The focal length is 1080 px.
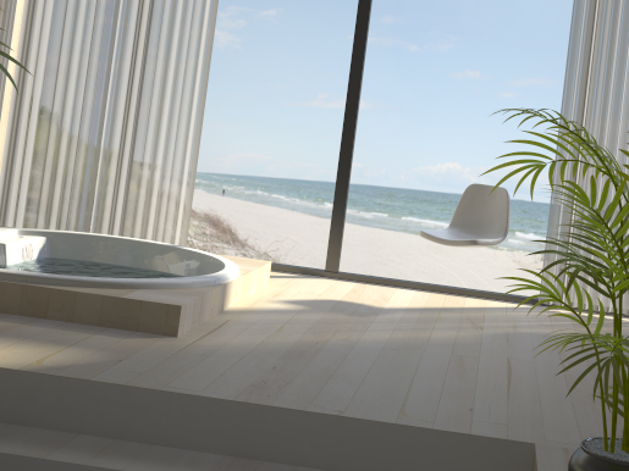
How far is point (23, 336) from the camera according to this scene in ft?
13.7

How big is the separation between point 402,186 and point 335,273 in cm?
1028

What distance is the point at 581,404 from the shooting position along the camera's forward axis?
3984 mm

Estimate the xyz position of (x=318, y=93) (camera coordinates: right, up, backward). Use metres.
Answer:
(0.05, 2.17, -16.55)

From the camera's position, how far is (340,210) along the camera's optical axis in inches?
255

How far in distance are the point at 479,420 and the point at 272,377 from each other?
2.48 feet

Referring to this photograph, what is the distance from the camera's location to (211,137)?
16378 millimetres

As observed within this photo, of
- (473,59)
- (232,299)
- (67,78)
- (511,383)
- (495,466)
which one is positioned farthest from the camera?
(473,59)

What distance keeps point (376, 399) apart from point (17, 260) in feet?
8.67

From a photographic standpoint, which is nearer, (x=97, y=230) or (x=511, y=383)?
(x=511, y=383)

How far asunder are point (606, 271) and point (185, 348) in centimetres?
220

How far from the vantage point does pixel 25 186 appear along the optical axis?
6.71m

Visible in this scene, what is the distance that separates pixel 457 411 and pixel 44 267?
8.89 ft

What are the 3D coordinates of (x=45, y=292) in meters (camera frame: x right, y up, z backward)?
(-1.06, -0.21, -4.50)

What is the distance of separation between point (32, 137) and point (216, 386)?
3.44 metres

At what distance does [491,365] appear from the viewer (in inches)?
177

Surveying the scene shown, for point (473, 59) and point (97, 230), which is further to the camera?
point (473, 59)

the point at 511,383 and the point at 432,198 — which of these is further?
the point at 432,198

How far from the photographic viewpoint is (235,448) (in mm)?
3568

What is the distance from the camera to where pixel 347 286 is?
6288 millimetres

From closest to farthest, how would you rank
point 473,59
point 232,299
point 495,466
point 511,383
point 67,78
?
point 495,466
point 511,383
point 232,299
point 67,78
point 473,59

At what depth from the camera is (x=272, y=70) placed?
16.4 metres

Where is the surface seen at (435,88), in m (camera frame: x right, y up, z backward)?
(1.85, 2.25, -16.48)
